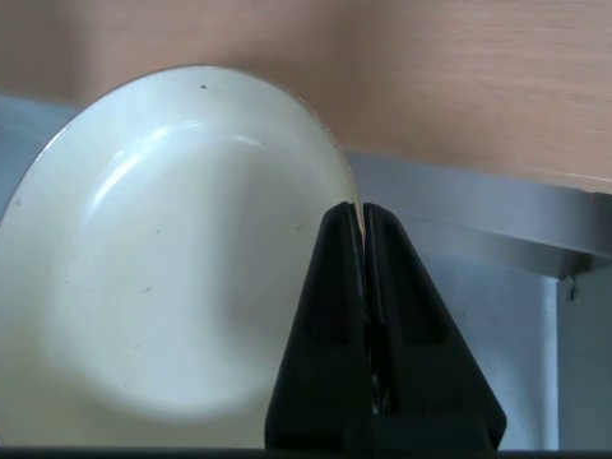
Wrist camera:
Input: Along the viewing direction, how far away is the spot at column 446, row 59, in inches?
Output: 8.5
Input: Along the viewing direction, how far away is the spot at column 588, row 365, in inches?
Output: 21.8
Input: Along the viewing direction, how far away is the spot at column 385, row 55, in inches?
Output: 8.9
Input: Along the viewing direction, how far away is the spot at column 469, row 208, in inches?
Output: 21.0
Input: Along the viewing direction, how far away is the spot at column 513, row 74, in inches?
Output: 8.0
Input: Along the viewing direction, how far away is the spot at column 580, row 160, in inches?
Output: 7.2
